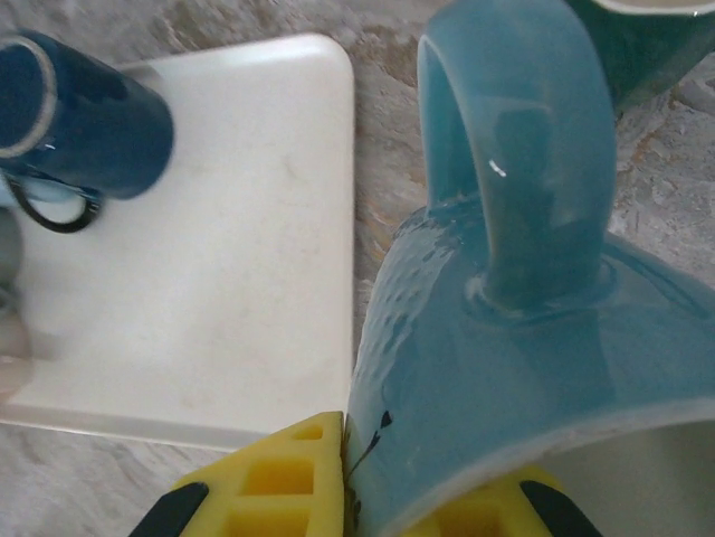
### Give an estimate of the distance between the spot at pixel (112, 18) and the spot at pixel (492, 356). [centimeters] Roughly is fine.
41 centimeters

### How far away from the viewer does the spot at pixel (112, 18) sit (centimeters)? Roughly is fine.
34 centimeters

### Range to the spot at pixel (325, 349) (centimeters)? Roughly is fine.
28 centimeters

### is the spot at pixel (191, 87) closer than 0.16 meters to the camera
No

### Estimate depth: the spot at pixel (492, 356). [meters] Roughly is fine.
0.06 meters

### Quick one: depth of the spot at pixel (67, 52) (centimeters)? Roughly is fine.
25 centimeters

